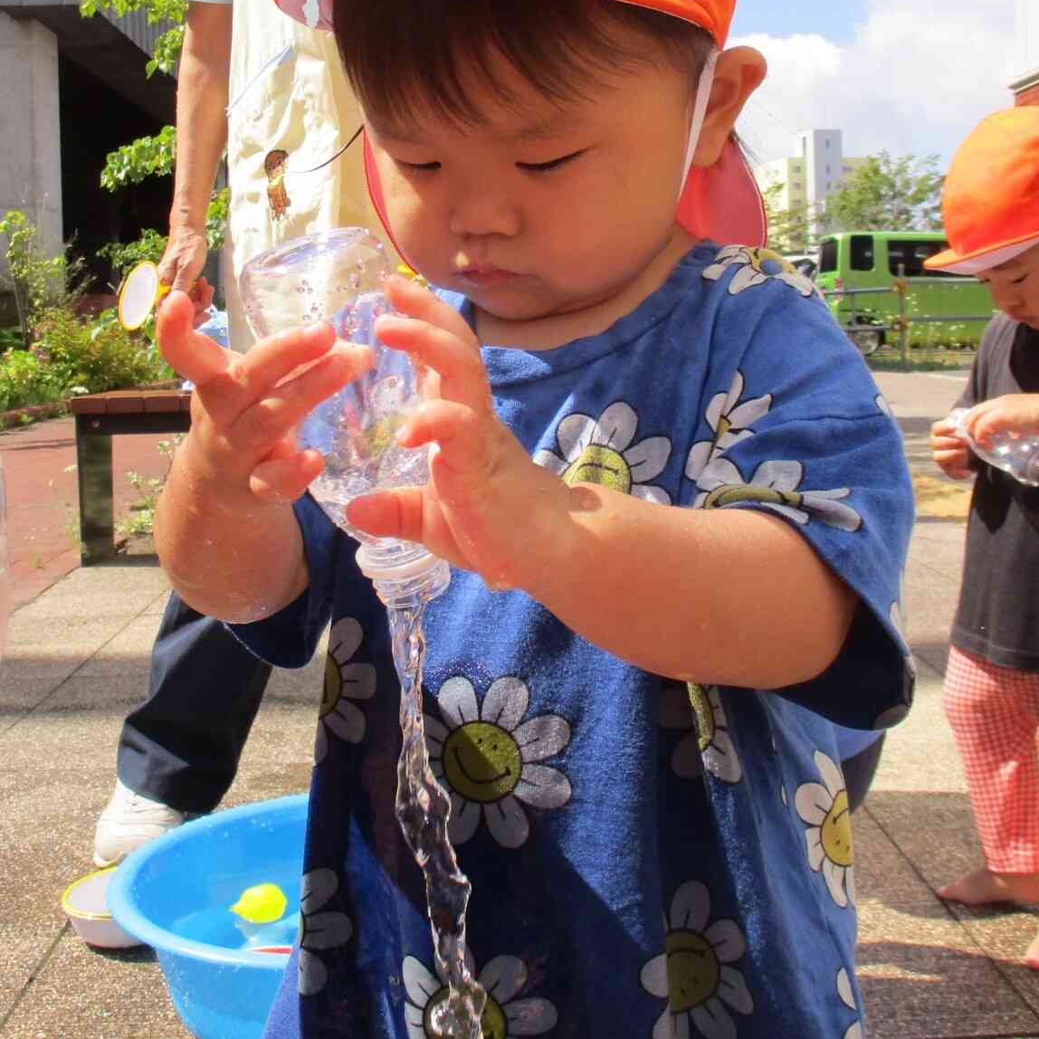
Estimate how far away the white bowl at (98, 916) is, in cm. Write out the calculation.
Edge pixels: (93, 870), (120, 951)
Real span ≈ 15.9 cm
Span in pixels = sqrt((120 - 93)^2 + (951 - 870)^2) = 85 px
Focal length ≈ 1310 px
Distance from the camera = focal length * real span / span in pixels = 1310 * 15.9 / 85 = 245.0 cm
